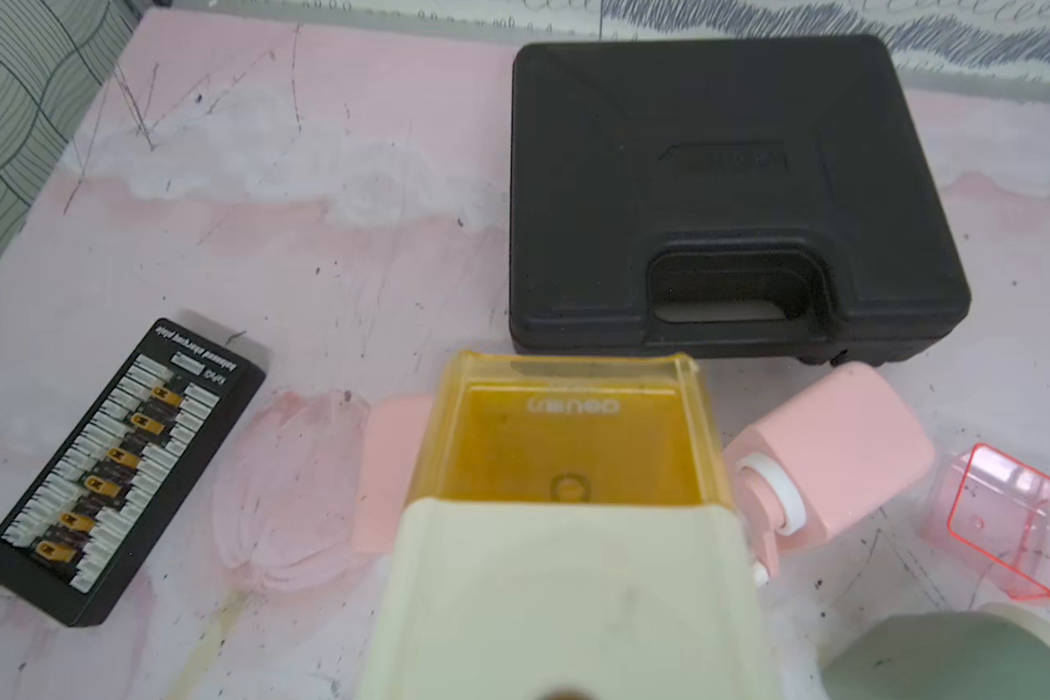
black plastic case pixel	column 724, row 188
